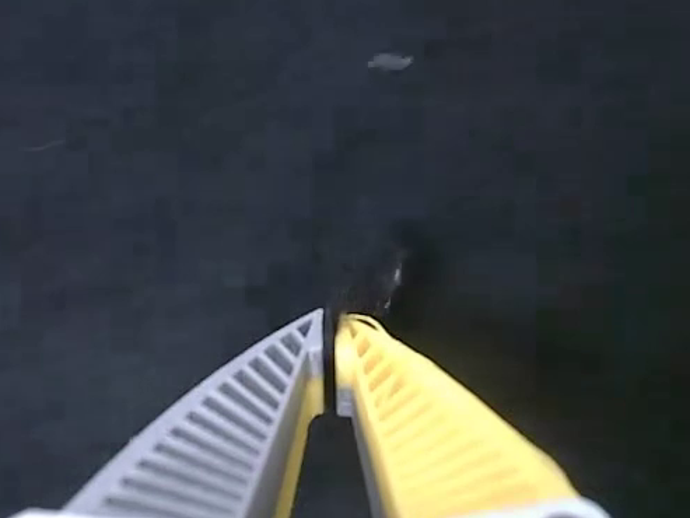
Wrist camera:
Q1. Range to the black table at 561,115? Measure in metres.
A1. 0.143

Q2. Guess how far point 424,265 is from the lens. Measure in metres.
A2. 0.144

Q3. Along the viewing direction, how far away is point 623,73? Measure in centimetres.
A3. 14.3

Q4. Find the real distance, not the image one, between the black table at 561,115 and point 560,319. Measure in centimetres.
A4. 4.7

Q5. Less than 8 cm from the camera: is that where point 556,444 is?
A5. No

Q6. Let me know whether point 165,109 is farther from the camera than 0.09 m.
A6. Yes

